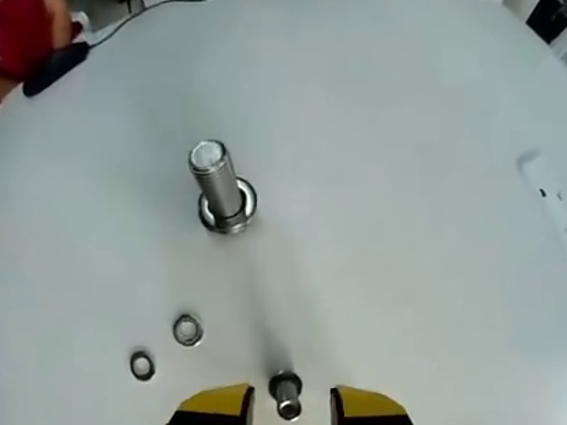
> Say how far the small bolt seen at (287, 390) is from the large bolt seen at (219, 185). In cm, please.
11.2 cm
> Is point (148, 30) in front of the large bolt seen at (219, 185), as seen from the camera? (yes/no)
no
> Is the small bolt seen at (287, 390) more remote from the camera than point (428, 194)? (yes/no)
no
> Estimate the distance between the camera and point (166, 420). In cm, please.
13.4 cm
> Which is nearer to the camera, would you say: point (463, 78) or point (283, 197)?
point (283, 197)
